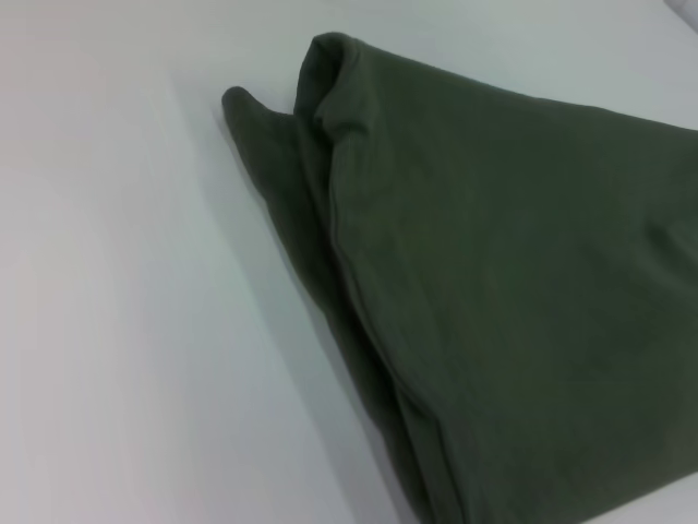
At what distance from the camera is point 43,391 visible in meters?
0.19

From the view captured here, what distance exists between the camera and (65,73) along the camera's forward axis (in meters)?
0.29

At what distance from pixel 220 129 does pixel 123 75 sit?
0.05m

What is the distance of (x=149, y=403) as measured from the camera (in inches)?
8.07

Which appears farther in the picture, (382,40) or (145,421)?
(382,40)

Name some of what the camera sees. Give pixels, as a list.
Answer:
- shirt (491, 273)

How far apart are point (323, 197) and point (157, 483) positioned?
141 mm

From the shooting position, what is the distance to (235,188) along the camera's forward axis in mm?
288

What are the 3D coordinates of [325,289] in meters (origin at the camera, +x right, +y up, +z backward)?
(-0.006, -0.010, -0.269)

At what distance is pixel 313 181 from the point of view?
0.29 meters

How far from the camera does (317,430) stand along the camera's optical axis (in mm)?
225

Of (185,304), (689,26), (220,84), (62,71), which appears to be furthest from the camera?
(689,26)

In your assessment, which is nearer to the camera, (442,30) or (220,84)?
(220,84)

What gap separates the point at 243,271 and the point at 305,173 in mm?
62

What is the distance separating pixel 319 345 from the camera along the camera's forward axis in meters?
0.25

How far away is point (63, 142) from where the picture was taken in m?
0.26

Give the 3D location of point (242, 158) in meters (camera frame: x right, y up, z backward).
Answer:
(-0.045, 0.048, -0.301)

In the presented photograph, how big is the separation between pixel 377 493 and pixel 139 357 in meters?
0.09
